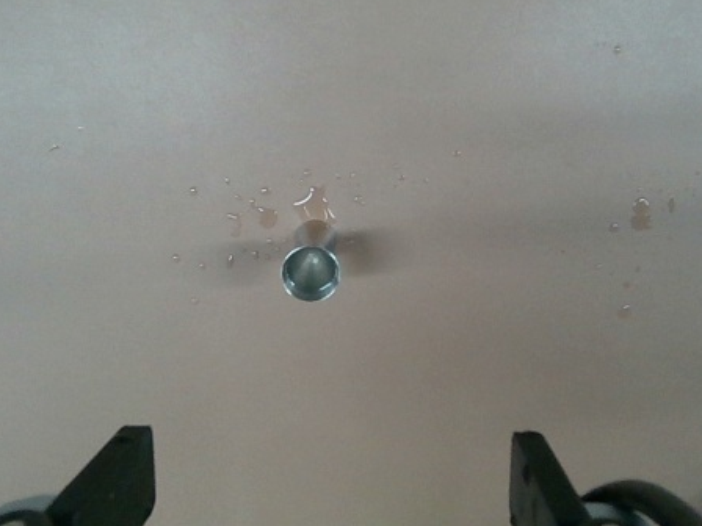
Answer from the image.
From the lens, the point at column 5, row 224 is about fifty-nine centimetres away.
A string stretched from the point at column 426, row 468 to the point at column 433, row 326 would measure seventeen centimetres.
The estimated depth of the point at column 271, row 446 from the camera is sixty-seven centimetres.
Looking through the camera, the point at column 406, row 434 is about sixty-seven centimetres away.
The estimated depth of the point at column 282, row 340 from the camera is sixty-three centimetres.
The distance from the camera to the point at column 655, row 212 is sixty centimetres.
